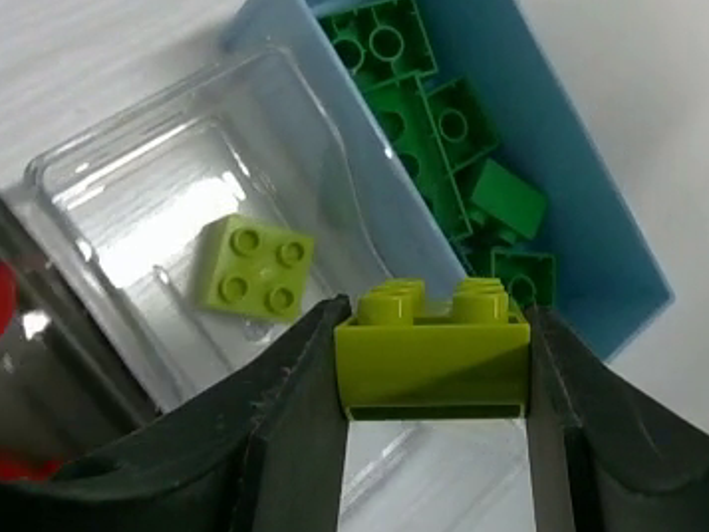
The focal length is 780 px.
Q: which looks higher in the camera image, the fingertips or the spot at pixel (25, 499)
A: In the camera image, the fingertips appear higher than the spot at pixel (25, 499).
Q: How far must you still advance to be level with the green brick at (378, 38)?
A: Roughly 161 millimeters ahead of the tips.
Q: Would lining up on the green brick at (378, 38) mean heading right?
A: no
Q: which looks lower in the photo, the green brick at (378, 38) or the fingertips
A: In the photo, the fingertips appear lower than the green brick at (378, 38).
